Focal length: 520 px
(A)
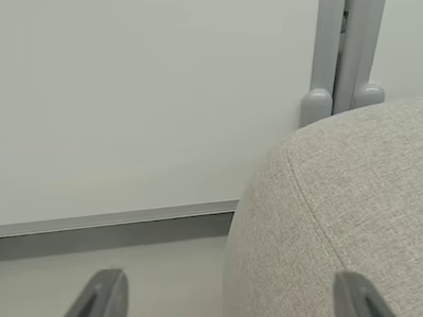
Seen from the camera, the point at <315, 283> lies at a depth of 28.0cm.
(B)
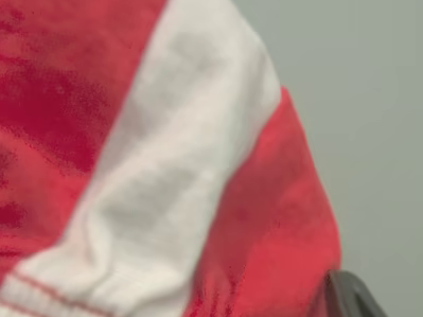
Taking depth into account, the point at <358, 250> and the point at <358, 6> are 24.9cm apart.
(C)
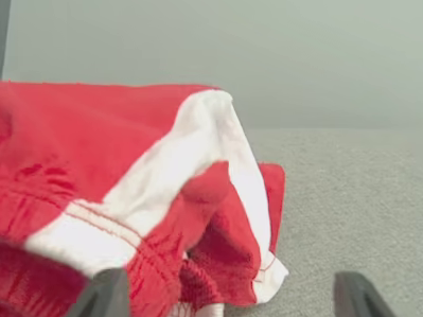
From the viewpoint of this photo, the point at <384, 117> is 97.6cm away.
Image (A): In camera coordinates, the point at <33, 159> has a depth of 66.0cm.
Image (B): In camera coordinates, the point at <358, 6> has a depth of 52.9cm.
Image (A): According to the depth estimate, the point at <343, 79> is 67.5cm from the camera.
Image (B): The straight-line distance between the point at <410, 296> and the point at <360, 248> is 7.6cm.
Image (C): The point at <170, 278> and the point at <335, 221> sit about 22.9cm from each other.
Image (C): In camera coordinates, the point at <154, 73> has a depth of 67.5cm.
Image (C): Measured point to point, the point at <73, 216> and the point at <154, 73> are 55.3cm apart.
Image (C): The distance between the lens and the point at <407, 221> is 38.4cm.
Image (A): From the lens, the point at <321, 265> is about 28.4cm away.
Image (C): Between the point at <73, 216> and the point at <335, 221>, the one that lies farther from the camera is the point at <335, 221>.
